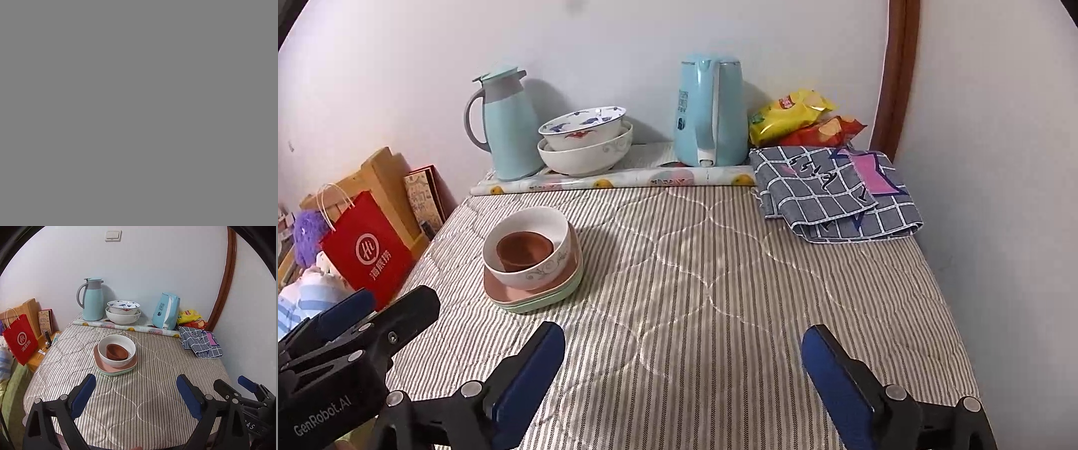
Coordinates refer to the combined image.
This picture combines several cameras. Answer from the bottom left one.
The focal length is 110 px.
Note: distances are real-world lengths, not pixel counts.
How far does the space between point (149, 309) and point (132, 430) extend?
2.132ft

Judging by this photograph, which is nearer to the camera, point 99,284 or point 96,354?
point 96,354

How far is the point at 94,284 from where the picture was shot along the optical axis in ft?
1.46

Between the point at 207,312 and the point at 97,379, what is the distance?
0.85 m

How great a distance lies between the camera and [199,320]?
568mm

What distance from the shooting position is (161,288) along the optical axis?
1.887ft

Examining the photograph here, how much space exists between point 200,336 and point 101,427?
60.4 centimetres

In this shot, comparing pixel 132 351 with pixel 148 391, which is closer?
pixel 148 391

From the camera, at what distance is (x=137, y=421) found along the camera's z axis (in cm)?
23.1

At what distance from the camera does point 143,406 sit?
269mm

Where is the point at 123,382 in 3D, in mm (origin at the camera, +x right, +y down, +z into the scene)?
(-39, 116, 320)

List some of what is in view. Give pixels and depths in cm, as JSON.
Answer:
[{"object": "white bowl", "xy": [117, 339], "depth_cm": 37.1}]

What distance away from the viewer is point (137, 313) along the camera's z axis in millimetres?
573

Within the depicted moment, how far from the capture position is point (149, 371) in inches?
14.54

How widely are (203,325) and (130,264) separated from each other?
1.825ft

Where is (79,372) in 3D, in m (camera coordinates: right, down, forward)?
(-0.191, 0.089, 0.316)

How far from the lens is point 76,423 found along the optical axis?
19.0 centimetres

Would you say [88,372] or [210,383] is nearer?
[88,372]
